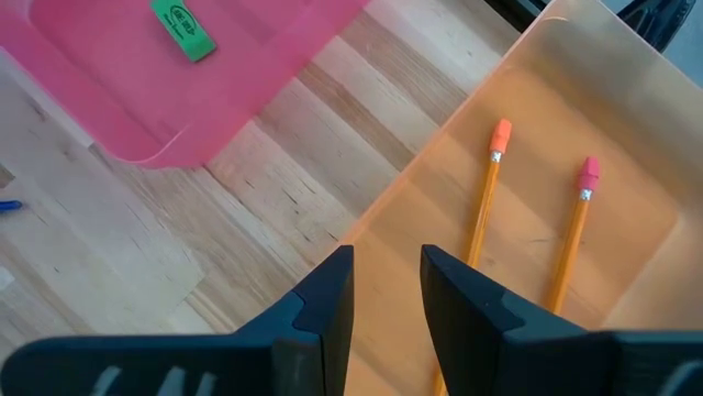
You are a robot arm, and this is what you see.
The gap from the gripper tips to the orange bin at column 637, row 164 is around 249 mm.
